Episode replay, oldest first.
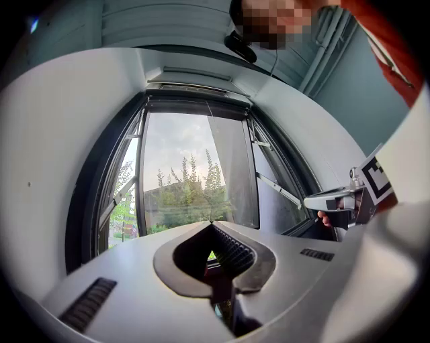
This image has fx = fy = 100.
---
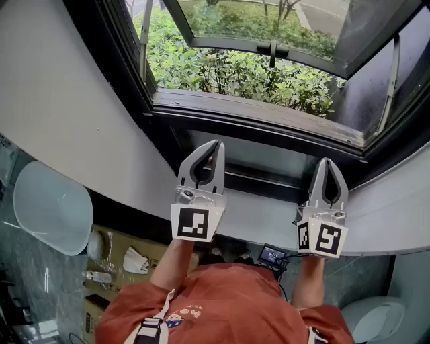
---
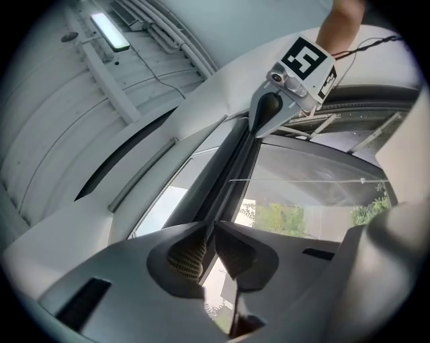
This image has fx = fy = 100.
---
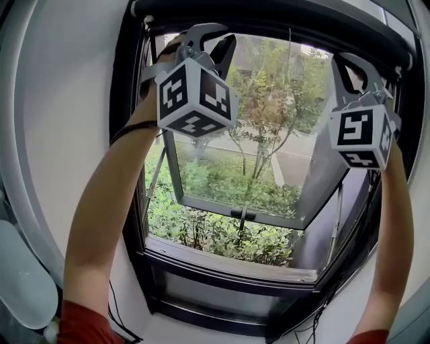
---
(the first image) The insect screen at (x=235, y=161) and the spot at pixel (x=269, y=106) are 16.9 inches apart.
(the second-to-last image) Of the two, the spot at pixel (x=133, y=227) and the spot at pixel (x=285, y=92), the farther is the spot at pixel (x=133, y=227).
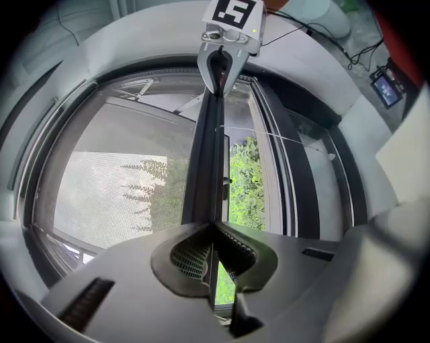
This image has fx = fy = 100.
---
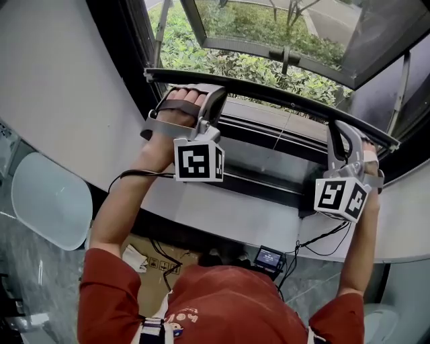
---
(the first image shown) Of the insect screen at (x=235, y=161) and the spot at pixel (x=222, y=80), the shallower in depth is the insect screen at (x=235, y=161).
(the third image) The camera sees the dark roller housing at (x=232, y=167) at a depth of 10.3 inches.
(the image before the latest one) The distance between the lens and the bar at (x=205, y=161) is 5.3 inches.
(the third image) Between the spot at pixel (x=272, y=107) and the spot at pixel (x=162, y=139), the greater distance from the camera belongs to the spot at pixel (x=162, y=139).
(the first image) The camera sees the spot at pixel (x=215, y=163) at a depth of 23.4 inches.
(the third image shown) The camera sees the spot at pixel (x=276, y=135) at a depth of 14.8 inches.
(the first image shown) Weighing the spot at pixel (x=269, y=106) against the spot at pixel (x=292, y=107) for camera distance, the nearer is the spot at pixel (x=292, y=107).
